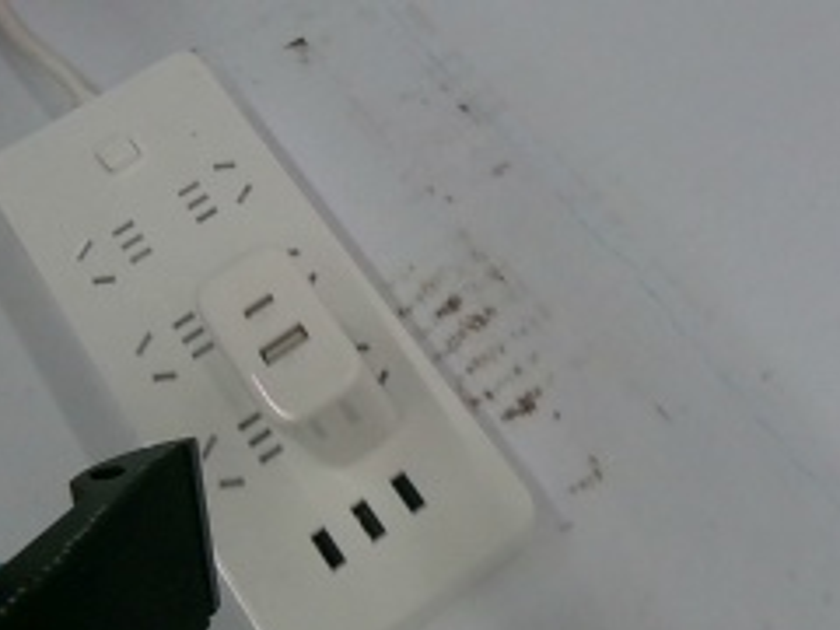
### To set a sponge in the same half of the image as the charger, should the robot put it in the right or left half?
Left.

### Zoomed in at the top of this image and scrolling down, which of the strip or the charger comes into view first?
The strip.

